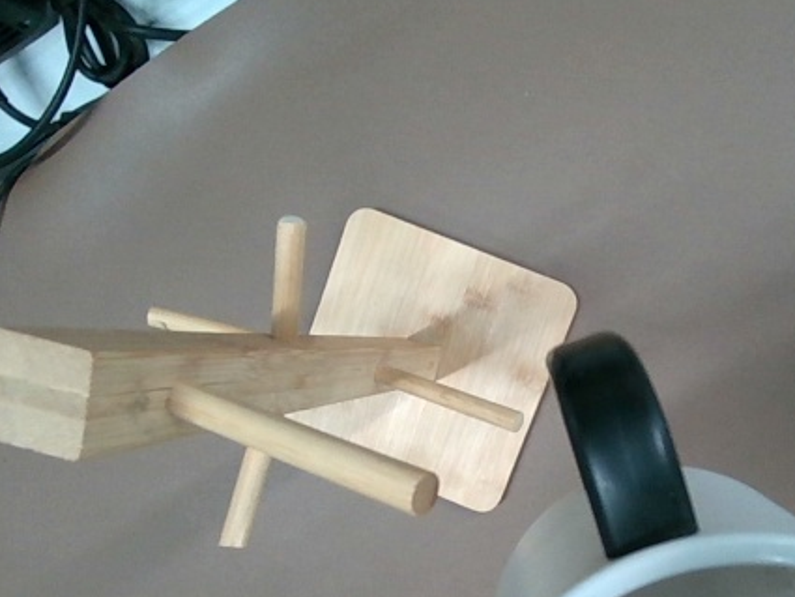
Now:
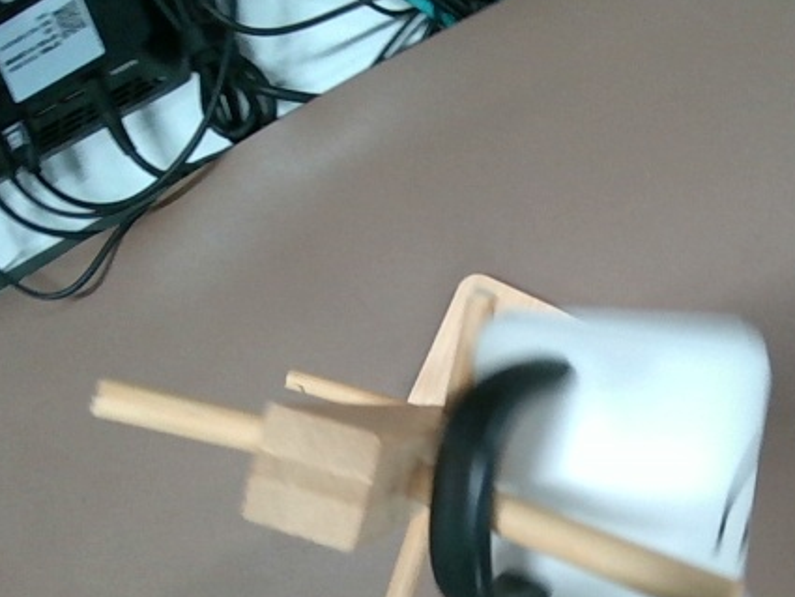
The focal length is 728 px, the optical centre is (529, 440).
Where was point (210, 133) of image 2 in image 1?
[80, 78]
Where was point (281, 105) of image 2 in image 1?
[152, 45]
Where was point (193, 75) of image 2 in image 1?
[59, 18]
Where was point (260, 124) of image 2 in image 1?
[133, 66]
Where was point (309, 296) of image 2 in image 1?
[202, 242]
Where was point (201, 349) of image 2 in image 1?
[101, 302]
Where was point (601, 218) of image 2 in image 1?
[482, 142]
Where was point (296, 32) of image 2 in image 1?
out of view
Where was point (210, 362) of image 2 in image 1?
[112, 314]
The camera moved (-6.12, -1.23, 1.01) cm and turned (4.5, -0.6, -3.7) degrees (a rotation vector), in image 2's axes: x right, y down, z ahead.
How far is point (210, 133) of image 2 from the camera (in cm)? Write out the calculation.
In image 1: (80, 78)
Lens distortion: small
Without the rotation = (80, 78) rotated by (-4.5, 0.6, 3.7) degrees = (128, 122)
Parallax in x = 128 − 210 = -82 px
Pixels from centre = 128 − 529 = -401 px
Depth = (focal length × move right − pixels from centre × move ahead) ÷ parallax = (728 × (-6.12) − (-401) × 1.01) ÷ (-82) = (-4455.36 − (-405.01)) ÷ (-82) = -4050.35 ÷ (-82) = 49.4 cm
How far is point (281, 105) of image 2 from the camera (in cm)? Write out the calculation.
In image 1: (152, 45)
Lens distortion: small
Without the rotation = (152, 45) rotated by (-4.5, 0.6, 3.7) degrees = (199, 96)
Parallax in x = 199 − 281 = -82 px
Pixels from centre = 199 − 529 = -330 px
Depth = (focal length × move right − pixels from centre × move ahead) ÷ parallax = (728 × (-6.12) − (-330) × 1.01) ÷ (-82) = (-4455.36 − (-333.3)) ÷ (-82) = -4122.06 ÷ (-82) = 50.3 cm
